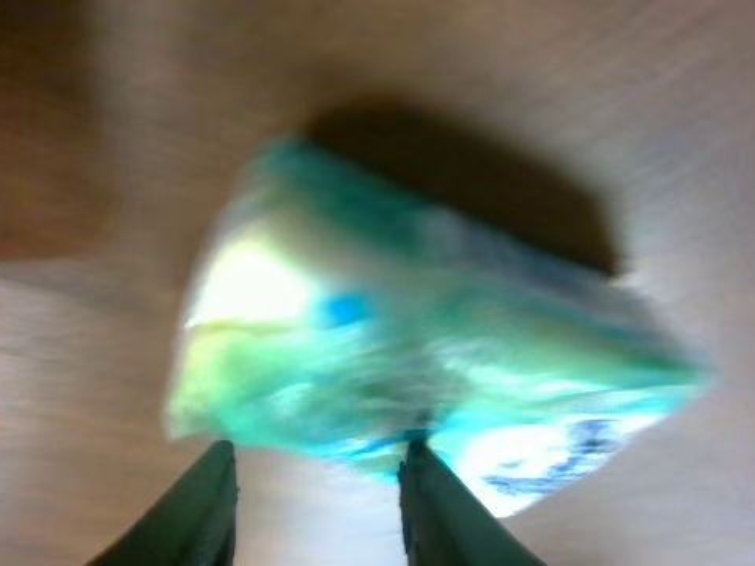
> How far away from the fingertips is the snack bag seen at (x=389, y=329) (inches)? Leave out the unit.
1.4
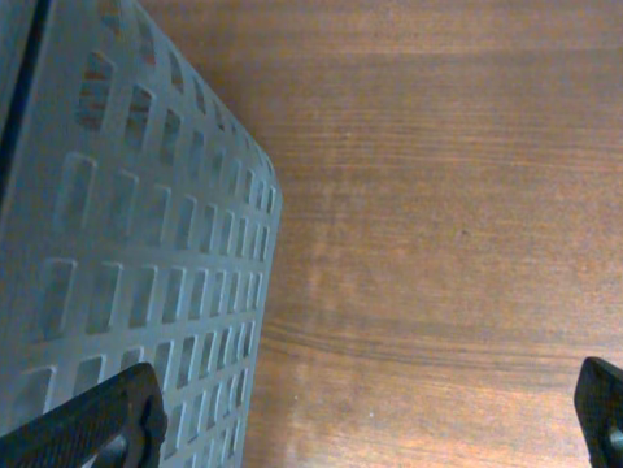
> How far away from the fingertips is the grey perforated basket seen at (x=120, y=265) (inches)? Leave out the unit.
5.0
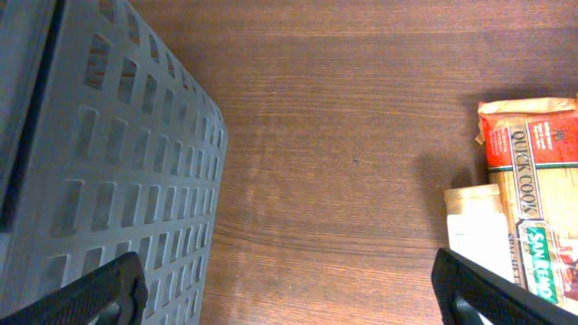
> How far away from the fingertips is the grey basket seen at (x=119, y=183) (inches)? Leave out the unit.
5.2
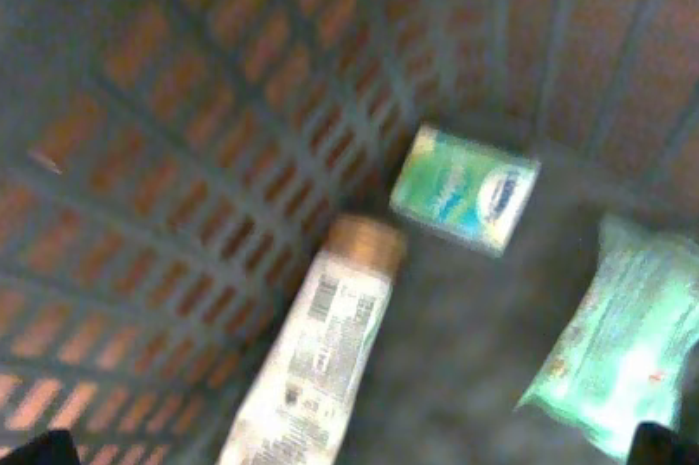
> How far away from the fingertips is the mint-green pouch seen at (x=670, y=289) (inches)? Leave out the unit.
9.9
